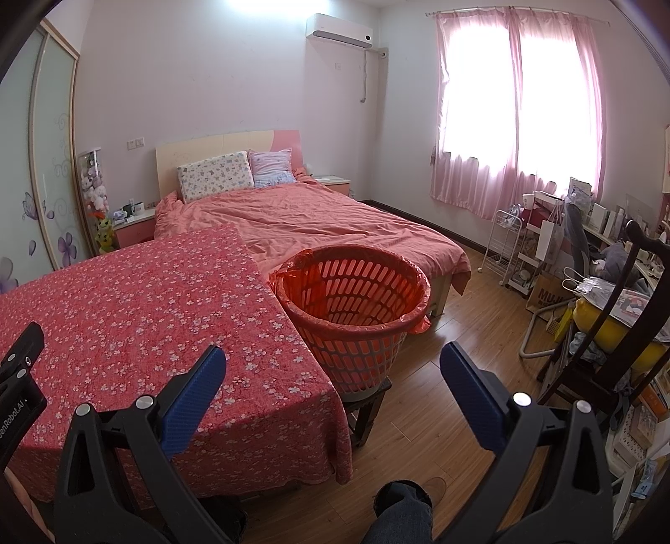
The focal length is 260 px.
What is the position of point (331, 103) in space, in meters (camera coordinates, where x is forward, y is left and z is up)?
(2.480, 0.027, 1.932)

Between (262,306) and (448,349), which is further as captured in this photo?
(262,306)

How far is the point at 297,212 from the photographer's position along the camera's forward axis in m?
1.59

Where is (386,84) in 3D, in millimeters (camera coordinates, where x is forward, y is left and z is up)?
(2533, -655, 2338)

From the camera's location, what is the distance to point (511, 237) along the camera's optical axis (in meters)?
1.89

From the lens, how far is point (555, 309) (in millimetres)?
1282

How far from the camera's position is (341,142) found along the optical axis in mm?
2794

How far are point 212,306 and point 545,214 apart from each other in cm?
198.8

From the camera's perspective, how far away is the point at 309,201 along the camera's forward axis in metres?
1.81

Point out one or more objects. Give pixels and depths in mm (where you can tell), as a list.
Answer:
- bare floor [419, 402]: 952 mm
- small dark stool [369, 410]

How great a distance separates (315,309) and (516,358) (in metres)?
1.23

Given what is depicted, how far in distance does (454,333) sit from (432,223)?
1.71 m

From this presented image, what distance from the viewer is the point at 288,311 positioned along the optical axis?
14.75 inches

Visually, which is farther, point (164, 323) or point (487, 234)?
point (487, 234)

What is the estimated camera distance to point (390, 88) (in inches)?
99.08

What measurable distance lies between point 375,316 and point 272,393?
406 millimetres

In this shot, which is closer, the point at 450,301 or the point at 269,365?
the point at 269,365

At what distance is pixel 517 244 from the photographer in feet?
5.49
